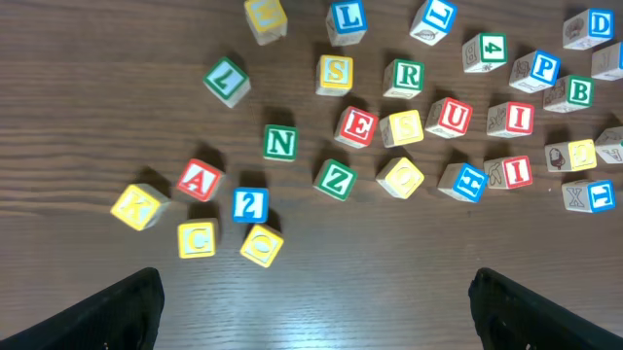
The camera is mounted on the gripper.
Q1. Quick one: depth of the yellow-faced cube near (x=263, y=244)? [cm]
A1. 28.4 centimetres

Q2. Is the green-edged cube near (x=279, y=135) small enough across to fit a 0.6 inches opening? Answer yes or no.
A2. no

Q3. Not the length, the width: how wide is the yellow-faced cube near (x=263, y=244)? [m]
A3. 0.031 metres

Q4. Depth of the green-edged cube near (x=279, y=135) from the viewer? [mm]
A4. 286 millimetres

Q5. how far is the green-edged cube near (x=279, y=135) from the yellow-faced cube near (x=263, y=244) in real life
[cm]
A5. 9.9 centimetres

